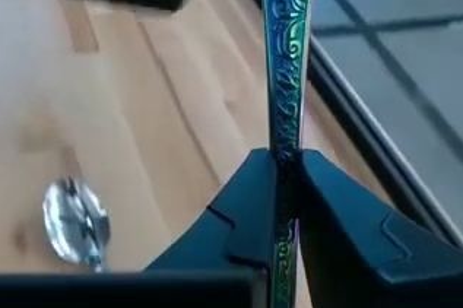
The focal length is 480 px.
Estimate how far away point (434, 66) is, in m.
2.158
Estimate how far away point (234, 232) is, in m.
0.068
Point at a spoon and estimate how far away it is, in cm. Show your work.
Pixel: (72, 209)
Edge pixels: (69, 178), (84, 264)
Apparent size = sqrt((84 - 69)^2 + (264 - 178)^2) = 87 px
Physical size ≈ 6.1 cm
Depth = focal length * physical size / apparent size = 480 * 6.1 / 87 = 33.7 cm
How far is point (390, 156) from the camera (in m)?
0.419
